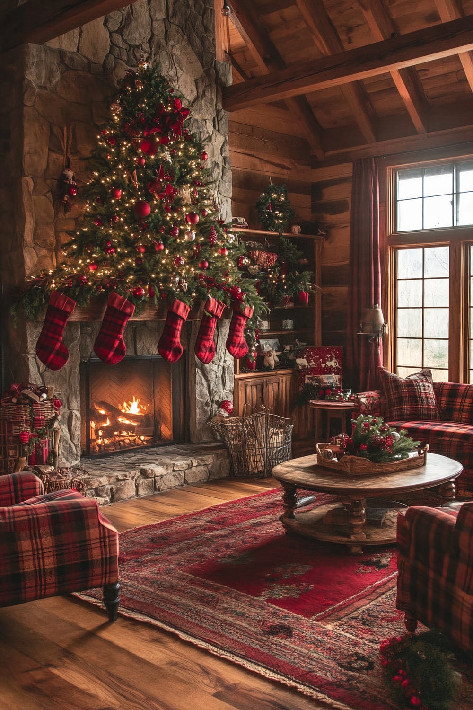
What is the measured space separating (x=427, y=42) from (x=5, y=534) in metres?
4.06

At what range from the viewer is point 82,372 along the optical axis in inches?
201

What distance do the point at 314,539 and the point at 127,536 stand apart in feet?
3.63

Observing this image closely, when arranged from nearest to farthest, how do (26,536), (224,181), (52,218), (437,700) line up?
(437,700) < (26,536) < (52,218) < (224,181)

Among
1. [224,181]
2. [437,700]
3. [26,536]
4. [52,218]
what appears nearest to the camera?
[437,700]

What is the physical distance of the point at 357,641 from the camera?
2.68 metres

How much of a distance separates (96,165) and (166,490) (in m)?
2.46

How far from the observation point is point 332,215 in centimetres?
696

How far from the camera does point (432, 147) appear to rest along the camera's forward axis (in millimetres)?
6129

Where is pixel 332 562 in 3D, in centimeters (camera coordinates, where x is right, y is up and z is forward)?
(51, -111, 356)

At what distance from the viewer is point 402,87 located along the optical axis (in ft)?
19.1

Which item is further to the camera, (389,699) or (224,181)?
(224,181)

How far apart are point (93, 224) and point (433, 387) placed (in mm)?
3011

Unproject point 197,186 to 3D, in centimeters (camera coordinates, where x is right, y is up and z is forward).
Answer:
(-30, 130, 513)

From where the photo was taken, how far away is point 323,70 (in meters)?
5.14

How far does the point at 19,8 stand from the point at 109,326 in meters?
2.20

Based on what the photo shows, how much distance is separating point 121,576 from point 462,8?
195 inches

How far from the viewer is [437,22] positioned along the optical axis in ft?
18.2

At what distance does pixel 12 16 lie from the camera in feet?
14.8

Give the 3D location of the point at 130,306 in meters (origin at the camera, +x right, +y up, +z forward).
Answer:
(-0.73, 0.33, 4.58)

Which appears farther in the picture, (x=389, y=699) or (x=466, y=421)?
(x=466, y=421)

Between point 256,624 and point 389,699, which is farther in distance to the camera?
point 256,624

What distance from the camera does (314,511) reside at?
4.19 m
